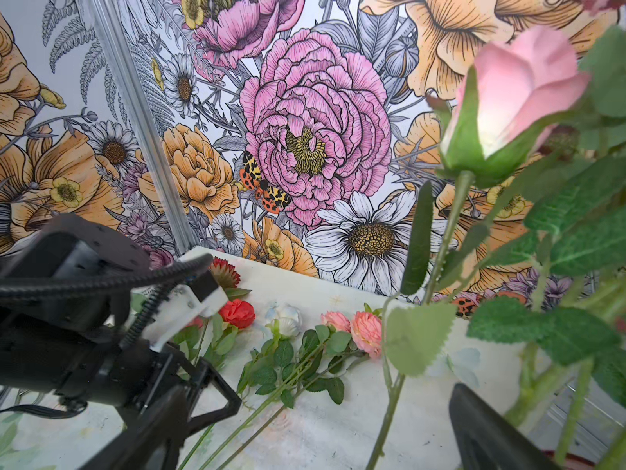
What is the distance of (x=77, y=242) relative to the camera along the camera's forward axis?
0.173 metres

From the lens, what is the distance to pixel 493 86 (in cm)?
11.8

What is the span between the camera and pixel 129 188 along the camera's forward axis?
28.35 inches

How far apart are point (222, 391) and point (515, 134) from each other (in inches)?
12.19

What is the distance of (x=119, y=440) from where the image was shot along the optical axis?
0.068m

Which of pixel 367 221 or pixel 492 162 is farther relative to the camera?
pixel 367 221

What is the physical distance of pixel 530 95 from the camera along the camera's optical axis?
114 millimetres

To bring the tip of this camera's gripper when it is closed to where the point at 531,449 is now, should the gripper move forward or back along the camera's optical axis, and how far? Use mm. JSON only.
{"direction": "back", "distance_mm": 31}

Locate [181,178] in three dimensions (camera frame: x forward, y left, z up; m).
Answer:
(0.783, 0.385, 0.154)

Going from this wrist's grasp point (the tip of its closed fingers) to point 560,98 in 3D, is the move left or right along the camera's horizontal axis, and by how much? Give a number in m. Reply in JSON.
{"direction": "right", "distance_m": 0.104}

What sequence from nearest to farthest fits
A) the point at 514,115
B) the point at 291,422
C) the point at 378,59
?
the point at 514,115, the point at 291,422, the point at 378,59

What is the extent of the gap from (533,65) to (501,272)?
47.7 centimetres

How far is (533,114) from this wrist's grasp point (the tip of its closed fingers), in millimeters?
141

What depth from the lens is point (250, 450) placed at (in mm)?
366

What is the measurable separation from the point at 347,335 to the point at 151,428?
0.409 m

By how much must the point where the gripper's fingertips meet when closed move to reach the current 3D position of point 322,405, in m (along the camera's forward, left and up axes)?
(0.321, -0.014, -0.203)

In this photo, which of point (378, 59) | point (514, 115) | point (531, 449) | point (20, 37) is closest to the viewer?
point (531, 449)

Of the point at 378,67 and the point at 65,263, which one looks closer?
the point at 65,263

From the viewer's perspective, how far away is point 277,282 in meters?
0.698

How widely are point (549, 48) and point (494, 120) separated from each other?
0.033 m

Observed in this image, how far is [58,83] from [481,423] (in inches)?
32.85

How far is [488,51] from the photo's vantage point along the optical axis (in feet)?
0.395

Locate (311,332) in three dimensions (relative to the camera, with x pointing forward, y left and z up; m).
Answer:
(0.483, 0.003, -0.169)

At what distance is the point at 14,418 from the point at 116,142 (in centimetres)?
55.4

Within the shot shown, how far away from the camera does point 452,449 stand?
1.154ft

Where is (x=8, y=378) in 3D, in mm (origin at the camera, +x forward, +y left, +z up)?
(156, 182, -79)

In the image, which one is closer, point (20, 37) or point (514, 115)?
point (514, 115)
